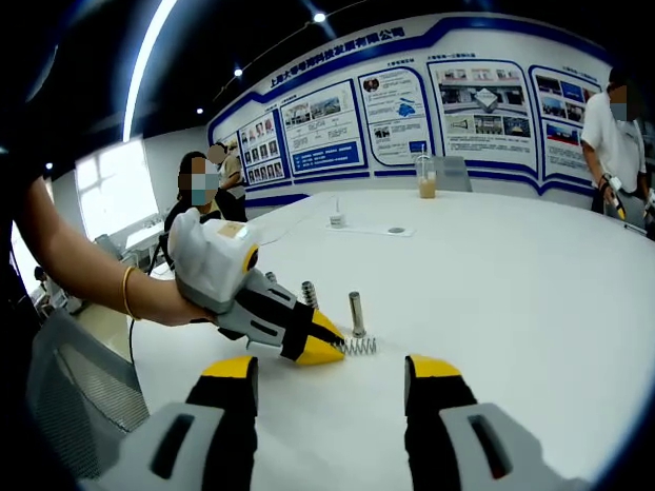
Out of the point at [487, 374] and the point at [503, 233], the one further from the camera is the point at [503, 233].
As the crow flies, the point at [487, 374] to the point at [416, 111] is 224.1cm.
The camera is separated from the point at [190, 296] by 16.6cm.
Looking through the camera, the point at [317, 342] is about 20.2cm away.
